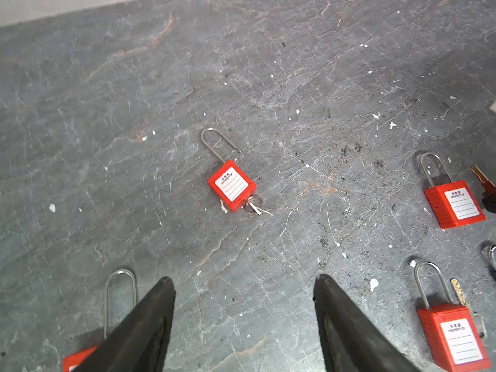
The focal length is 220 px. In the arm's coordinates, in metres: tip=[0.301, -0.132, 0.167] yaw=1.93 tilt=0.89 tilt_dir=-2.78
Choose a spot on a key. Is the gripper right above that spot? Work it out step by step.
Key: pixel (477, 318)
Where the gripper would land: (243, 281)
Error right in the image ≈ 0.243 m
Error up in the image ≈ -0.037 m
Image right, in the arm's axes = (cos(yaw), sin(yaw)) = (cos(1.93), sin(1.93)) = (-0.352, 0.936)
Image up, in the arm's axes = (-sin(yaw), cos(yaw)) = (-0.936, -0.352)
Move = error right × image right + error up × image up = 0.243 × (-0.352, 0.936) + (-0.037) × (-0.936, -0.352) = (-0.051, 0.240) m
Target = tip + move = (0.301, -0.132) + (-0.051, 0.240) = (0.250, 0.108) m
Distance to move = √((-0.051)² + 0.240²) = 0.245 m
Lined up (within 0.02 m)? 0.245 ≥ 0.02, so no
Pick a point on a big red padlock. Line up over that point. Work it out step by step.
Big red padlock: pixel (73, 360)
Where the gripper would land: (243, 281)
Error right in the image ≈ -0.153 m
Error up in the image ≈ -0.057 m
Image right, in the arm's axes = (cos(yaw), sin(yaw)) = (cos(1.93), sin(1.93)) = (-0.352, 0.936)
Image up, in the arm's axes = (-sin(yaw), cos(yaw)) = (-0.936, -0.352)
Move = error right × image right + error up × image up = -0.153 × (-0.352, 0.936) + (-0.057) × (-0.936, -0.352) = (0.107, -0.123) m
Target = tip + move = (0.301, -0.132) + (0.107, -0.123) = (0.408, -0.255) m
Distance to move = √(0.107² + (-0.123)²) = 0.163 m
Lined up before the move (within 0.02 m)? 0.163 ≥ 0.02, so no
